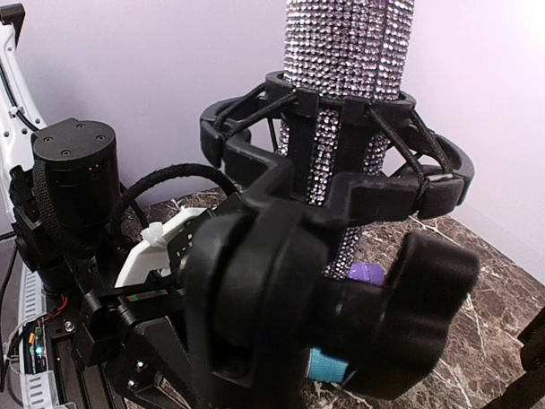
The side of the gripper that the microphone at <348, 54> is on is the right.
The remaining forward travel before the fingers are even with the microphone at <348, 54> is 31 millimetres.
